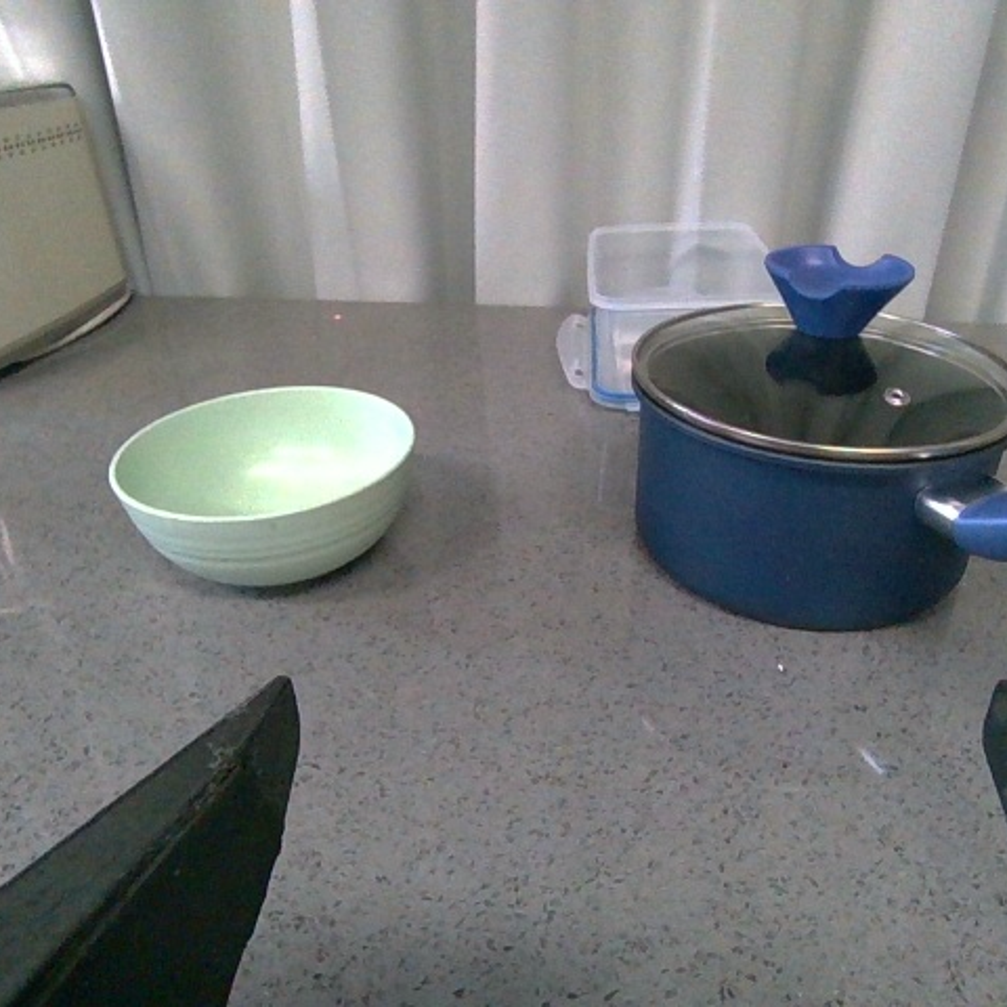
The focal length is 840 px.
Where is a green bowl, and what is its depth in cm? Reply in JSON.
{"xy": [265, 487], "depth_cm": 43.4}
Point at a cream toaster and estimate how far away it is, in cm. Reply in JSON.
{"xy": [3, 256], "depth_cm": 58.7}
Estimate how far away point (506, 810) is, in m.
0.272
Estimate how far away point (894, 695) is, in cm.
32.1
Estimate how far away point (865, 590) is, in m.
0.329
